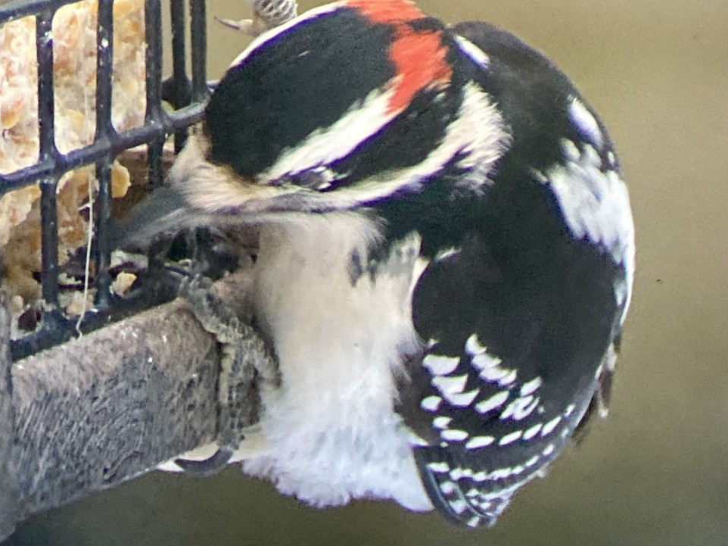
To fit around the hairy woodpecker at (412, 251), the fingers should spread 7.7 centimetres.
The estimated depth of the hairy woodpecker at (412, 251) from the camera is 25.0 centimetres.
